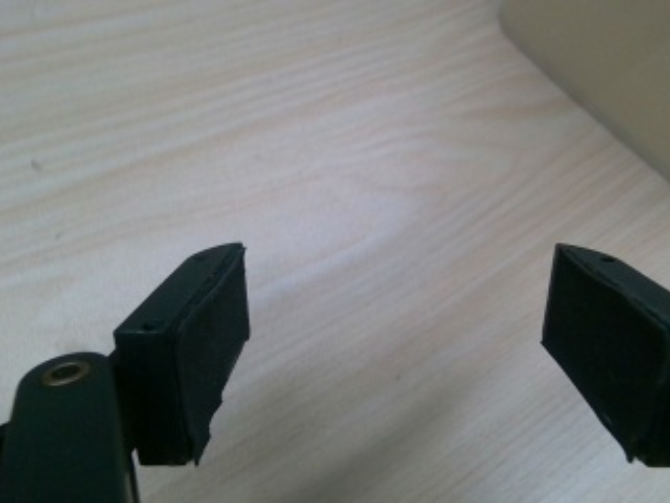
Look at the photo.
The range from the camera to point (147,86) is 17.1 centimetres.
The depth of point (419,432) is 11.7 centimetres.
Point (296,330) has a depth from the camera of 12.9 centimetres.
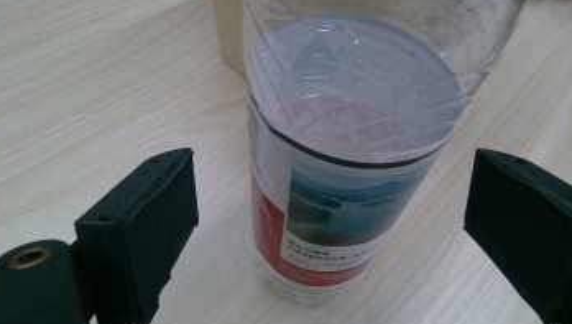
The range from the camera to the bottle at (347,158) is 8.6 centimetres.
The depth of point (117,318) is 7.1 centimetres.
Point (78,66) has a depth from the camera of 27.7 centimetres.
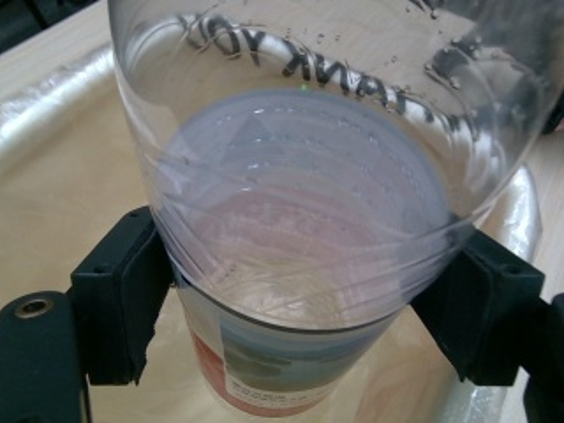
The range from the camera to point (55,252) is 16.0 centimetres.
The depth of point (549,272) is 27.5 centimetres.
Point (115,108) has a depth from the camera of 15.6 centimetres.
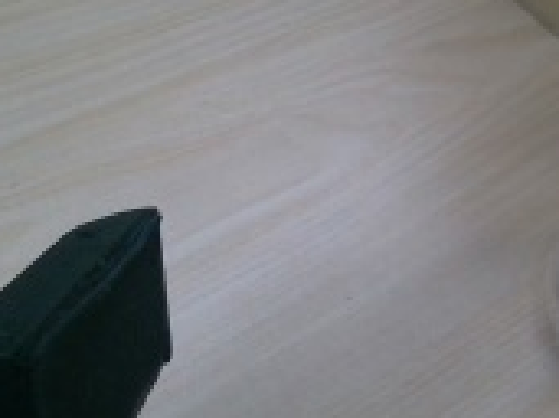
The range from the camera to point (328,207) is 21.8 centimetres.
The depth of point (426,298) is 19.9 centimetres.
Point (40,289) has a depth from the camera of 8.0 centimetres.
